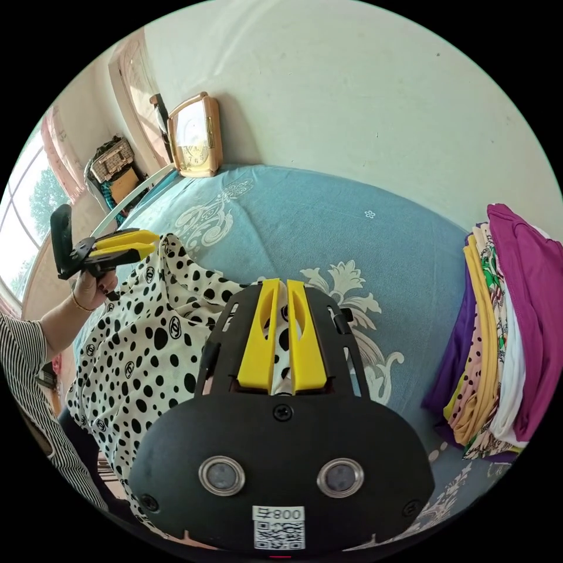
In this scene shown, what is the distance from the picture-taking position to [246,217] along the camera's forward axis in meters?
0.31

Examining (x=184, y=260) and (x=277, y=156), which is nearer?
(x=184, y=260)

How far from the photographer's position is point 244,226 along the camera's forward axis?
0.981ft

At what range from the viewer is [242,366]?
2.51 inches

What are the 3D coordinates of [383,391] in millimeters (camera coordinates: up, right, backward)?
(-116, 113, -138)

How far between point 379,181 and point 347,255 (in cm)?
25.7

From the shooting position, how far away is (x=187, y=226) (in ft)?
1.14

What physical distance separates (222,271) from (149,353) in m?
0.18

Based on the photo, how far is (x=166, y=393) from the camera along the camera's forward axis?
162mm

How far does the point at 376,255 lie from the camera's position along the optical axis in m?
0.22

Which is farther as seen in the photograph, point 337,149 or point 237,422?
point 337,149

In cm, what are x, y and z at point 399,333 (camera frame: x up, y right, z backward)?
(-5.8, 14.3, -16.4)

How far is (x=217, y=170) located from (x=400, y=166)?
56.8 centimetres

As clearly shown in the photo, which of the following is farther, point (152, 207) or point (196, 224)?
point (152, 207)

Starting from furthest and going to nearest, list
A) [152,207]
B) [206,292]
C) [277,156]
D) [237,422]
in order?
[152,207], [277,156], [206,292], [237,422]

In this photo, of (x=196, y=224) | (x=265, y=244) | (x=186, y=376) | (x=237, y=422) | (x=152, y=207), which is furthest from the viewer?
(x=152, y=207)

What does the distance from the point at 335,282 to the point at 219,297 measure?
0.16 metres

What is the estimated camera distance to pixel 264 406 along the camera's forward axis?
46 millimetres

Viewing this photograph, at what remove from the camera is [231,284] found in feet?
0.73

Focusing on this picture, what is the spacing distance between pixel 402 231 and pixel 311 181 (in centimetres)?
23.7

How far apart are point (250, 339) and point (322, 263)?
0.592ft

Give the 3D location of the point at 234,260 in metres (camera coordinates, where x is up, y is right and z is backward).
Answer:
(0.043, -0.077, -0.262)

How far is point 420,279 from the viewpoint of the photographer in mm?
188
